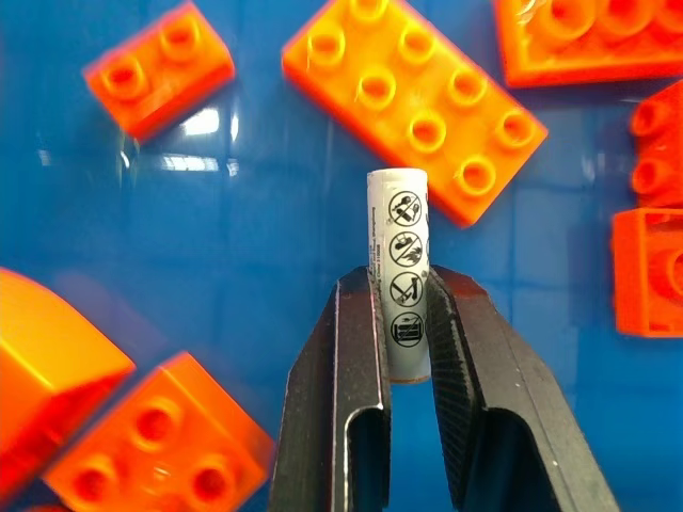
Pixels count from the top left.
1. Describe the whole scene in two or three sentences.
Two dark gripper jaws reach up from the bottom and hold a white battery-like cylinder with a column of round black symbols. Around it, orange and red-orange toy building bricks lie on a shiny blue surface. Some bricks are cut off by the edges of the picture, and light reflects off the surface at the upper left.
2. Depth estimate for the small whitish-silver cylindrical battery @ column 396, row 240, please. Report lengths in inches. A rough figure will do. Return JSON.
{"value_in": 4}
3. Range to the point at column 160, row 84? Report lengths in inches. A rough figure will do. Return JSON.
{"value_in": 4}
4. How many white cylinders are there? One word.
One
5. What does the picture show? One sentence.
A dark gripper holds a small white cylinder printed with warning symbols above a blue surface scattered with orange toy bricks.
